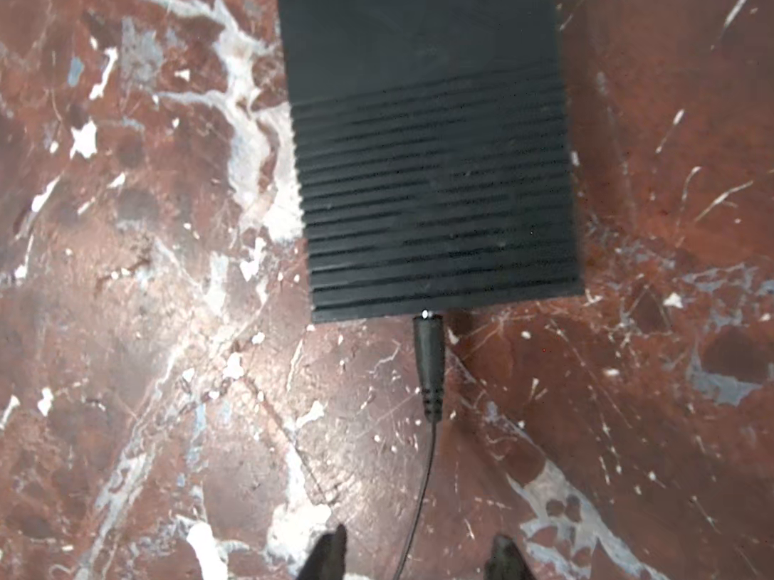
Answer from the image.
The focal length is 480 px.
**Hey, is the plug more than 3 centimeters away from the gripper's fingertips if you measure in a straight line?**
yes

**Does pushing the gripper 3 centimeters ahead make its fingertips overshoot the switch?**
no

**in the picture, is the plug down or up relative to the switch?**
down

